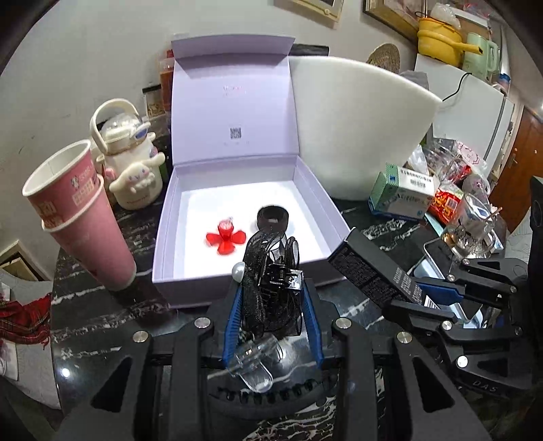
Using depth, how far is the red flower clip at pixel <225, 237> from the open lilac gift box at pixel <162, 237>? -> 83 millimetres
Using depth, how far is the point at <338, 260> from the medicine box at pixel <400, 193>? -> 262 millimetres
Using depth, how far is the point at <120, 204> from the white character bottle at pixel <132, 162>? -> 93 millimetres
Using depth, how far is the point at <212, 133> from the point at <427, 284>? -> 354 millimetres
